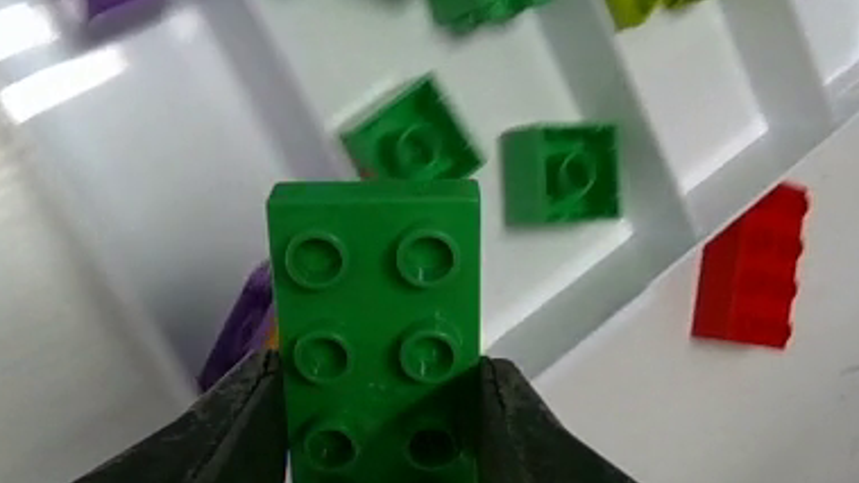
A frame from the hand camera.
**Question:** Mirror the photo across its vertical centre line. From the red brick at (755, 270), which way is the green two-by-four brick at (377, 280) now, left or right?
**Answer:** right

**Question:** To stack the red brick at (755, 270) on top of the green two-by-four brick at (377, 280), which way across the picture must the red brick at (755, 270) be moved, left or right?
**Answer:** left

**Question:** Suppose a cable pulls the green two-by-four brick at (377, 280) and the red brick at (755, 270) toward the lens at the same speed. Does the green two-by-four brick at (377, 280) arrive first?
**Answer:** yes

